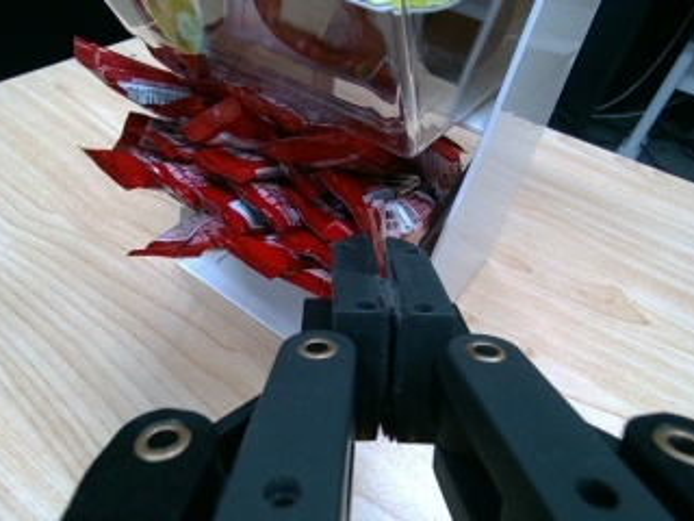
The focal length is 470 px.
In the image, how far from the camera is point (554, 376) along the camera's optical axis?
0.24 m

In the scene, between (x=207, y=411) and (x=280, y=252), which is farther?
(x=207, y=411)

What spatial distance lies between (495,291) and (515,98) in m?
0.14

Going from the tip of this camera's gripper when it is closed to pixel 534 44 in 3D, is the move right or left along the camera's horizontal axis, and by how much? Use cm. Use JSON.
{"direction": "right", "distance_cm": 4.8}

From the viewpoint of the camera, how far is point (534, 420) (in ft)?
0.19

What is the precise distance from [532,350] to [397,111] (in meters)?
0.18

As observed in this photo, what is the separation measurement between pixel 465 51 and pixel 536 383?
9.0 centimetres

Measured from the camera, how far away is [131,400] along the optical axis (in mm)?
206

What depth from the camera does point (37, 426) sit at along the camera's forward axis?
195 millimetres

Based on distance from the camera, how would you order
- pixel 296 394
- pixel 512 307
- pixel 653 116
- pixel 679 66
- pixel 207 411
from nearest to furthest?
pixel 296 394
pixel 207 411
pixel 512 307
pixel 679 66
pixel 653 116

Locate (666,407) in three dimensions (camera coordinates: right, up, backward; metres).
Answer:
(0.154, -0.071, -0.230)

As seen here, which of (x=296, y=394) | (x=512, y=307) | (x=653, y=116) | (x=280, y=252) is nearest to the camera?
(x=296, y=394)

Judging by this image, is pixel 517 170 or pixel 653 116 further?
pixel 653 116

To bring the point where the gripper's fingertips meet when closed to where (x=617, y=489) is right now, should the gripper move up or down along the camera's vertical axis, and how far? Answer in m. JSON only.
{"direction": "down", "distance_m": 0.017}

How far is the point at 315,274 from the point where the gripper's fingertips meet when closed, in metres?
0.04

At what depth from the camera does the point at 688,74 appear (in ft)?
4.53

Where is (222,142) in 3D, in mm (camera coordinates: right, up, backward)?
(-42, 40, -158)

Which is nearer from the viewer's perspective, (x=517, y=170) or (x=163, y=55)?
(x=163, y=55)

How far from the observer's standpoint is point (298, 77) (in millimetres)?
127

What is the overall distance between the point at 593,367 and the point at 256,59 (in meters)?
0.22

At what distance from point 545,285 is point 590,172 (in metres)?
0.14

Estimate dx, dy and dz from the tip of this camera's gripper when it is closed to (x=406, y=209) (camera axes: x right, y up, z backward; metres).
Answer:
(0.013, 0.023, -0.043)

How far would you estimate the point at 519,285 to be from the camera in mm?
277

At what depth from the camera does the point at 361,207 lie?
15.4 cm

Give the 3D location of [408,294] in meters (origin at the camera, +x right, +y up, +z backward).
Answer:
(0.011, -0.006, -0.087)

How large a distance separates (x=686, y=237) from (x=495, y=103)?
0.26 meters

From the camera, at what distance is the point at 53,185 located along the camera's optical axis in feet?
0.99
